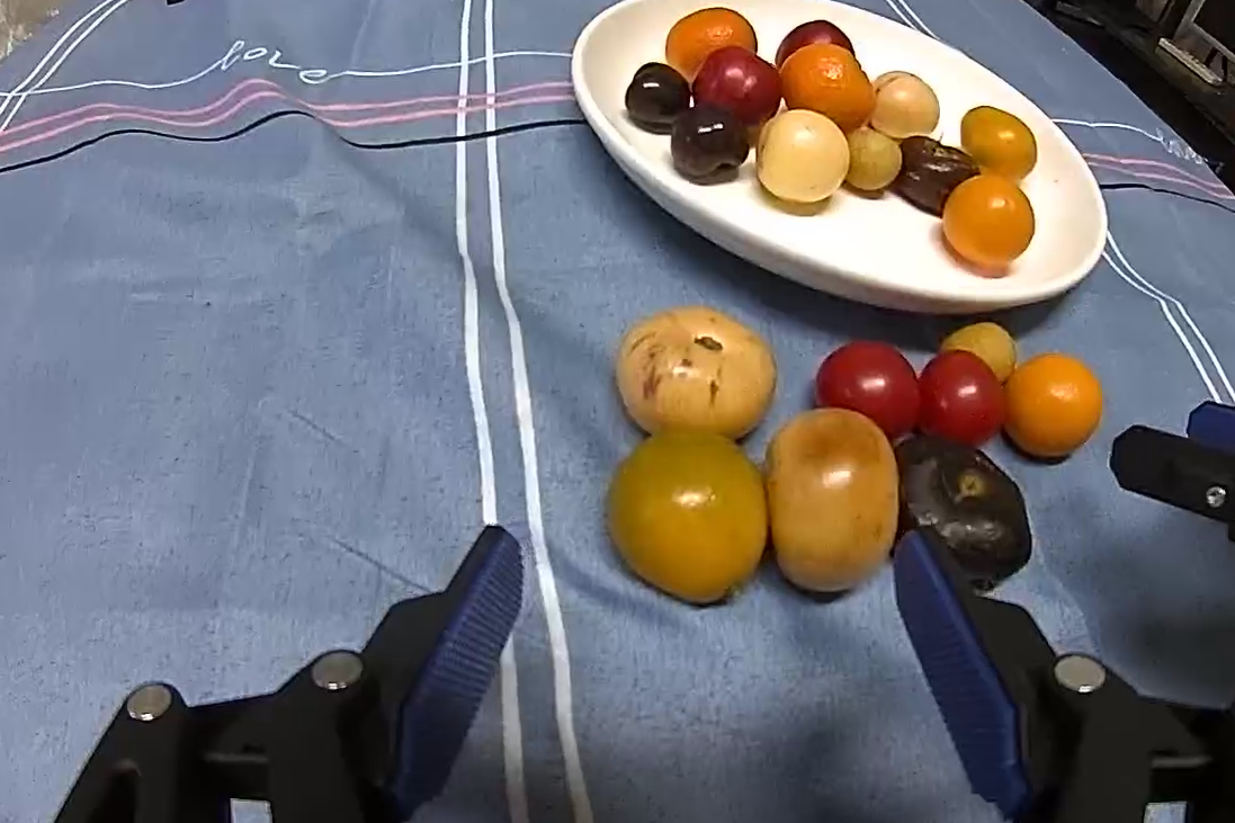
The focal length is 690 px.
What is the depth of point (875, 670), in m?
0.16
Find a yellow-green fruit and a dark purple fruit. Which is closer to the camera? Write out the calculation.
Yellow-green fruit: at (683, 502), depth ≈ 15.1 cm
Dark purple fruit: at (708, 141), depth ≈ 25.8 cm
Compare the depths: 15.1 < 25.8
Answer: yellow-green fruit
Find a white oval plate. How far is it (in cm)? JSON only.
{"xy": [889, 248], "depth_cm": 26.7}
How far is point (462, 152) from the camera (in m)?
0.27
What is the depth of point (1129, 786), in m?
0.05
